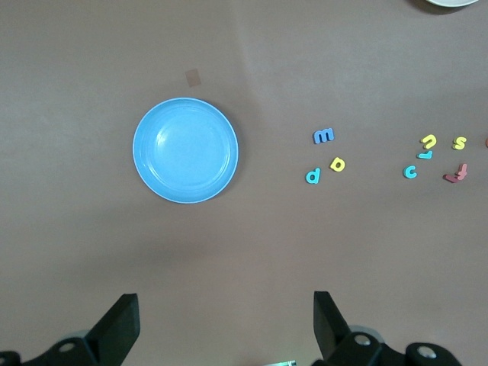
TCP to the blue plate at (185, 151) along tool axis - 41.4 cm
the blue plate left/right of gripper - left
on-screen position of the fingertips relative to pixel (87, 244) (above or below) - below
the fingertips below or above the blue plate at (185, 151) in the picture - below
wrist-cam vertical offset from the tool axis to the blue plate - up by 9.4 cm
